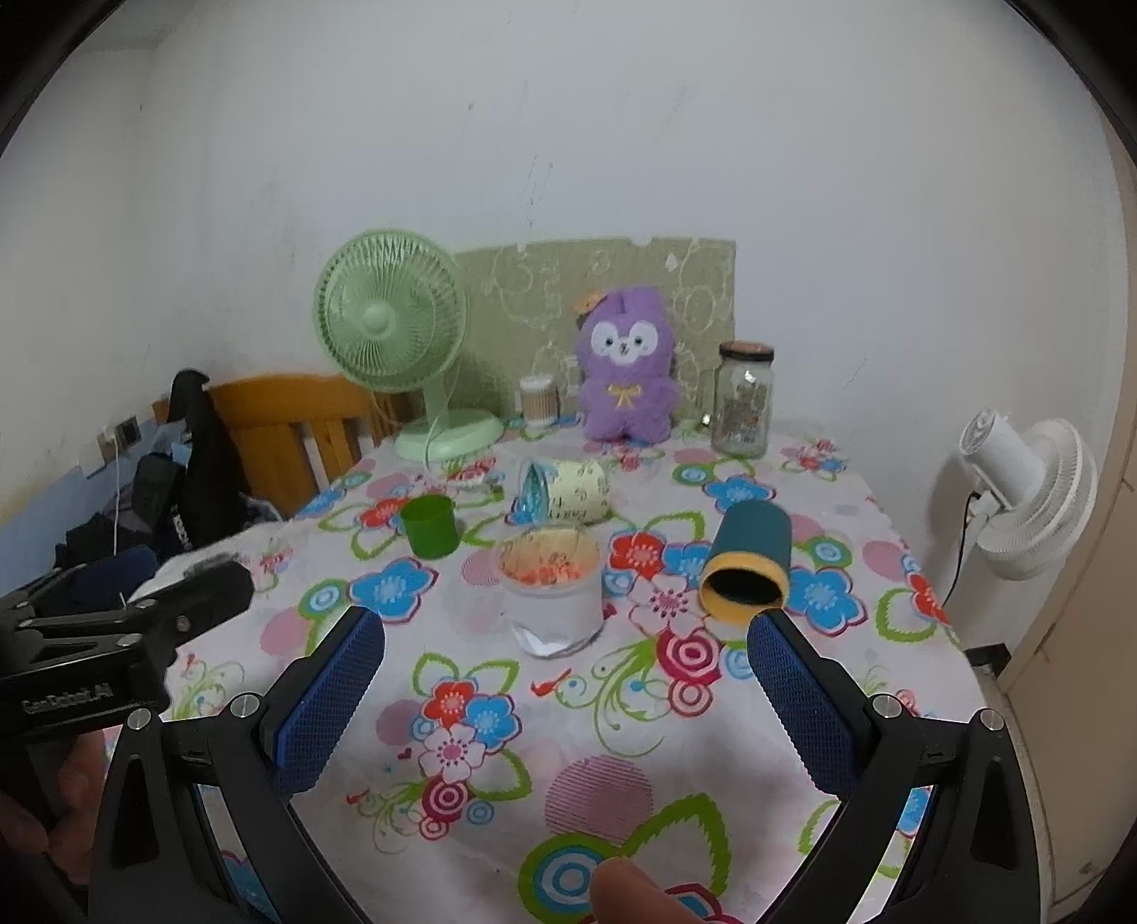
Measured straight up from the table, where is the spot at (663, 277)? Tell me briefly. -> The spot at (663, 277) is 8.8 inches above the table.
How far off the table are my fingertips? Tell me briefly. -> The fingertips are 5.9 inches off the table.
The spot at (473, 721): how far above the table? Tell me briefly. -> The spot at (473, 721) is 0.0 inches above the table.
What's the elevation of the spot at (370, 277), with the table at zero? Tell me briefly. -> The spot at (370, 277) is 10.6 inches above the table.
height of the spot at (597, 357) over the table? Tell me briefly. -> Relative to the table, the height of the spot at (597, 357) is 4.6 inches.
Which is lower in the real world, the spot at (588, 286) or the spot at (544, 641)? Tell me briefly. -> The one that's lower is the spot at (544, 641).
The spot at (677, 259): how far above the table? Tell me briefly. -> Relative to the table, the height of the spot at (677, 259) is 9.9 inches.
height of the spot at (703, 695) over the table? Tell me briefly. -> The spot at (703, 695) is 0.0 inches above the table.
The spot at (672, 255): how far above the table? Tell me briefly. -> Relative to the table, the height of the spot at (672, 255) is 10.2 inches.
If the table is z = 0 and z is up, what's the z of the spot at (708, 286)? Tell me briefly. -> Measured up from the table, the spot at (708, 286) is at 8.3 inches.
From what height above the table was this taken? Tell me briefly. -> The lens's height over the table is 9.7 inches.
